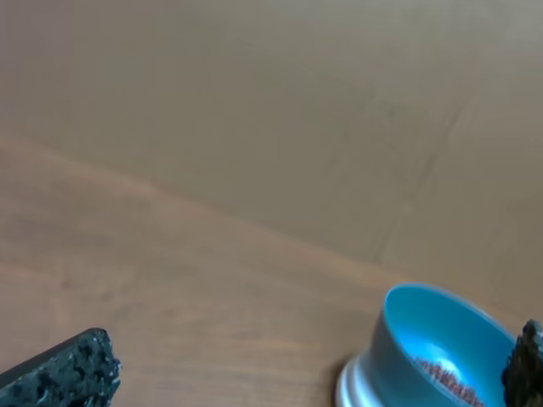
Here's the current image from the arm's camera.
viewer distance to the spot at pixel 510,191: 657 mm.
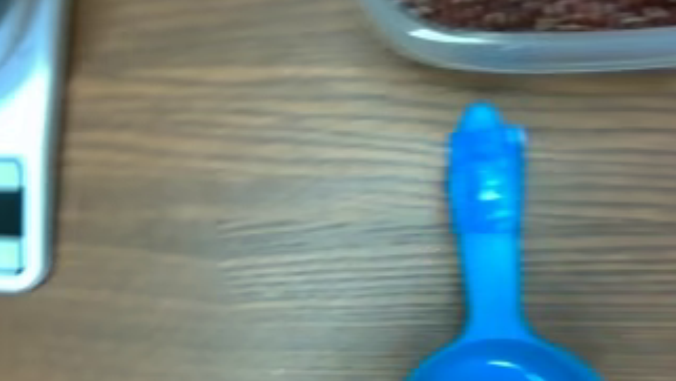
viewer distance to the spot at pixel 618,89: 311 mm.
